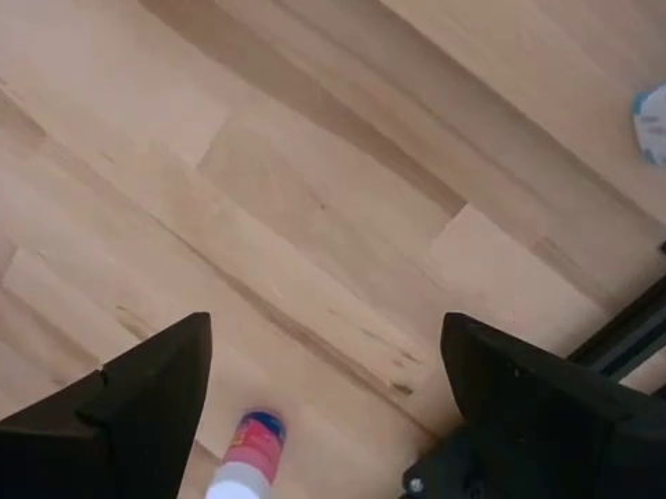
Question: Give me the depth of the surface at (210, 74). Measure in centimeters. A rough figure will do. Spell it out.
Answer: Twenty-eight centimetres.

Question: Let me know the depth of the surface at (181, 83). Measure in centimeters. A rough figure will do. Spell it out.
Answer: Twenty-eight centimetres.

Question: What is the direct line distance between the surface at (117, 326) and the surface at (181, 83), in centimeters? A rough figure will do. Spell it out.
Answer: Nineteen centimetres.

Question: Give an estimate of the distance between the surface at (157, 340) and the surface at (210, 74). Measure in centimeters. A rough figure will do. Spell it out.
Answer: Twenty-four centimetres.

